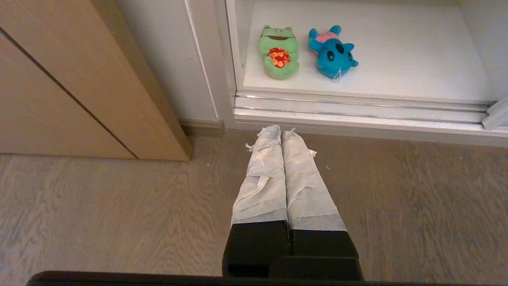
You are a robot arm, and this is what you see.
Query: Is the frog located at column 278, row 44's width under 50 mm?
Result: No
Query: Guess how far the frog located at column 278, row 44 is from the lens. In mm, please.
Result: Around 769 mm.
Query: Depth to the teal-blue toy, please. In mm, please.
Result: Estimated at 734 mm.
